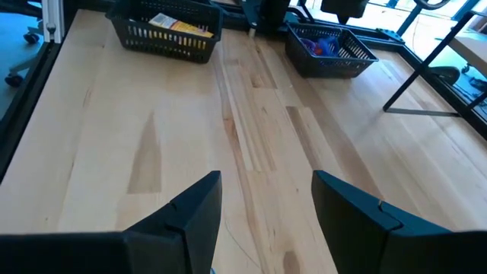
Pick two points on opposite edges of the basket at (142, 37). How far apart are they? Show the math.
Real size ~ 15.7 cm
Opposite edges: (106, 14), (220, 37)
Apparent size = sqrt((220 - 106)**2 + (37 - 14)**2) = 116 px
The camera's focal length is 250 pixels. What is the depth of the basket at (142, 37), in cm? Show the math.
Distance from the camera = focal length * real size / apparent size = 250 * 15.7 / 116 = 33.8 cm
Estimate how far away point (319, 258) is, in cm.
24.5
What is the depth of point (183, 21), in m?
0.439
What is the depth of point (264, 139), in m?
0.329
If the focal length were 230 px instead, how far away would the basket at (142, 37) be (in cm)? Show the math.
Distance from the camera = focal length * real size / apparent size = 230 * 15.7 / 116 = 31.1 cm
